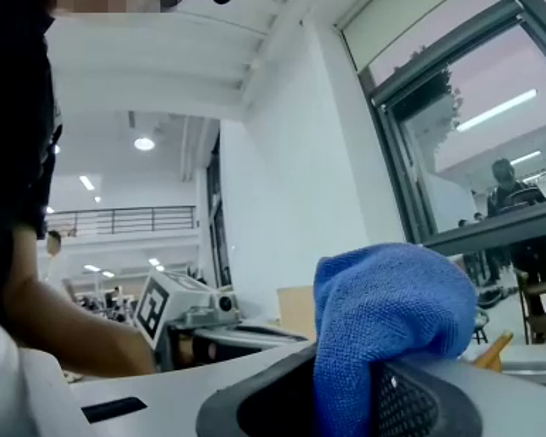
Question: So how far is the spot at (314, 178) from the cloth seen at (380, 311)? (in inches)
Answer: ~40.6 inches

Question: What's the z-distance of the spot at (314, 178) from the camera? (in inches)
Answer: ~41.6 inches

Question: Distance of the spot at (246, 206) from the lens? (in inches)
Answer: ~81.9 inches

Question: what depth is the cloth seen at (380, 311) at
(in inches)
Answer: ~2.6 inches

